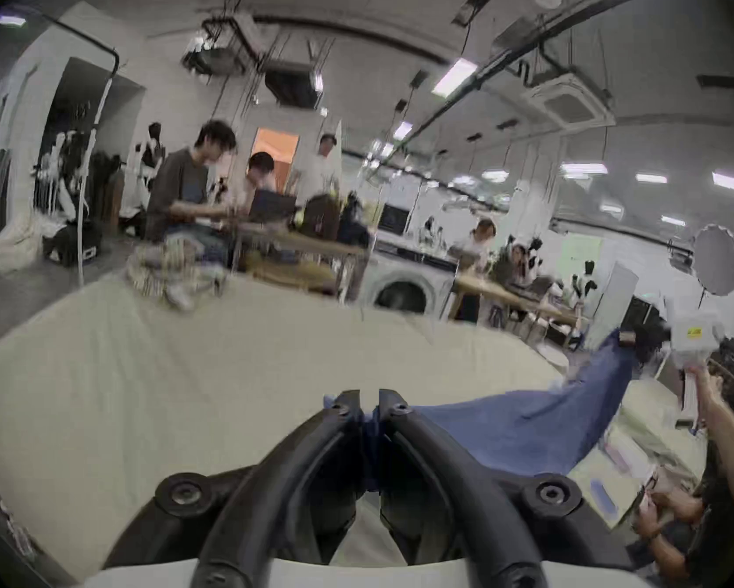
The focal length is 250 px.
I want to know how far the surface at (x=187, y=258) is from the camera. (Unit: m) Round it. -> The camera is 0.75 meters from the surface at (x=187, y=258).
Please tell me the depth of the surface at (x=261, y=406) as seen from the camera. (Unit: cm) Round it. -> Around 43 centimeters.
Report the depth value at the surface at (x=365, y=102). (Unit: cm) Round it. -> The camera is 618 centimeters from the surface at (x=365, y=102).
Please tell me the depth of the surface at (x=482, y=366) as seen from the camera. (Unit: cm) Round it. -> Roughly 87 centimeters from the viewpoint.
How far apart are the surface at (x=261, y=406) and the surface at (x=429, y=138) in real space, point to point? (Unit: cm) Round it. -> 901 centimeters or so.
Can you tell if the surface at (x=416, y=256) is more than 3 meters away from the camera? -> no
